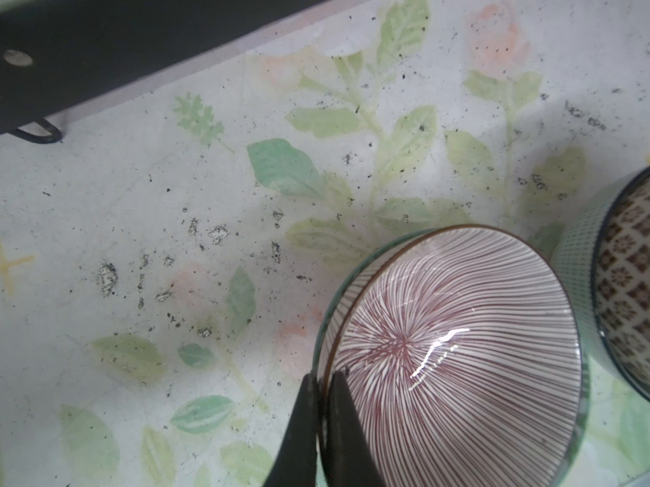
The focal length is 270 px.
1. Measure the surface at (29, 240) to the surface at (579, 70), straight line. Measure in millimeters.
364mm.
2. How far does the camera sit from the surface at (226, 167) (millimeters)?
169mm.
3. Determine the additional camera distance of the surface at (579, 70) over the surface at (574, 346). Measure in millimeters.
59mm.
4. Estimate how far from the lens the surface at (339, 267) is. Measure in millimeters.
172mm.
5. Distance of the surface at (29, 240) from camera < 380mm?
Yes.
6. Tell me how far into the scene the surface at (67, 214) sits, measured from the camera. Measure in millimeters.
164mm.
